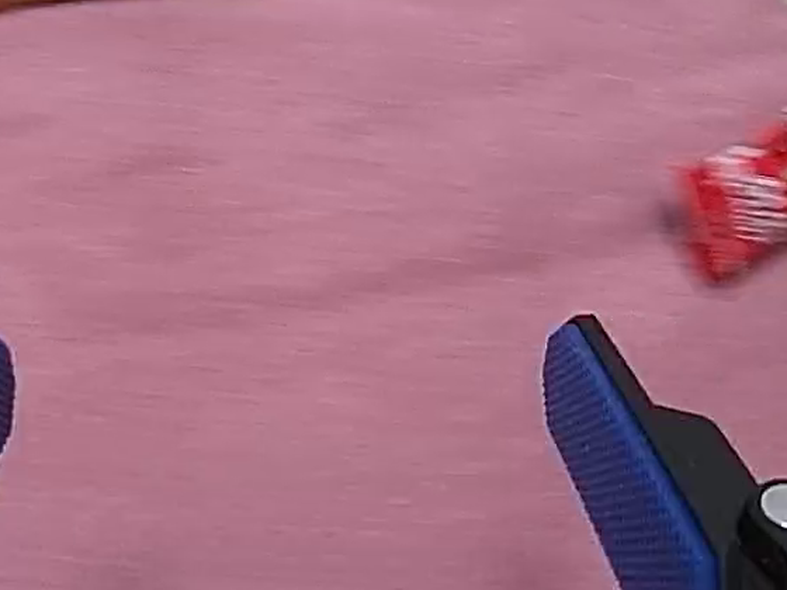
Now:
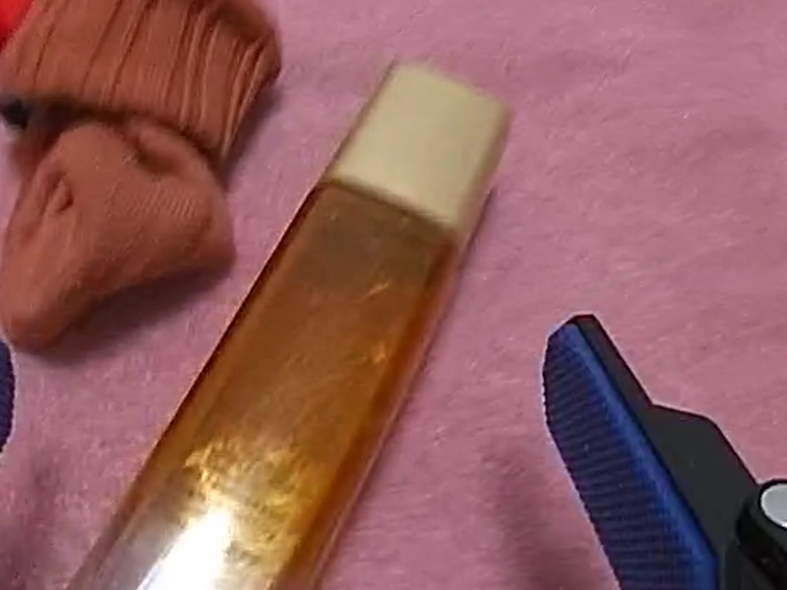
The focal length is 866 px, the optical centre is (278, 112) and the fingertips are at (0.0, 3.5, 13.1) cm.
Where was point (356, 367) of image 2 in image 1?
out of view
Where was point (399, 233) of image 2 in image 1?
out of view
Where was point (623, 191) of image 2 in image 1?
[29, 222]
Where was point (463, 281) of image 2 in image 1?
out of view
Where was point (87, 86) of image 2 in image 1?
out of view
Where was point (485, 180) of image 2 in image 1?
out of view
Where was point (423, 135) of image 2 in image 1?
out of view
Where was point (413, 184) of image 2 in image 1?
out of view
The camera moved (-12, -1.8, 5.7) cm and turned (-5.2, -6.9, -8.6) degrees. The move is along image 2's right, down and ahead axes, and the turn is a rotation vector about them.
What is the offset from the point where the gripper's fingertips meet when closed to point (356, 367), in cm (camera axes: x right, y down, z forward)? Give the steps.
Same point in image 1: out of view, so can't triangulate
Estimated depth ≈ 13.1 cm
Right of the camera = (x - centre x) · depth / focal length = (356 - 278) · 13.1 / 866 = 1.2 cm
Down from the camera = (y - centre y) · depth / focal length = (367 - 112) · 13.1 / 866 = 3.9 cm
Offset = (right, down, depth) - fingertips = (1.2, 3.9, 13.1) - (0.0, 3.5, 13.1) = (1.2, 0.4, 0.0) cm
Between the fingers? yes
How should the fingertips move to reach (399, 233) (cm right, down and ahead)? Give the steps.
Same point in image 1: out of view, so can't triangulate
Estimated depth ≈ 14.4 cm
Right of the camera = (x - centre x) · depth / focal length = (399 - 278) · 14.4 / 866 = 2.0 cm
Down from the camera = (y - centre y) · depth / focal length = (233 - 112) · 14.4 / 866 = 2.0 cm
Offset = (right, down, depth) - fingertips = (2.0, 2.0, 14.4) - (0.0, 3.5, 13.1) = (2.0, -1.5, 1.3) cm
Between the fingers? no
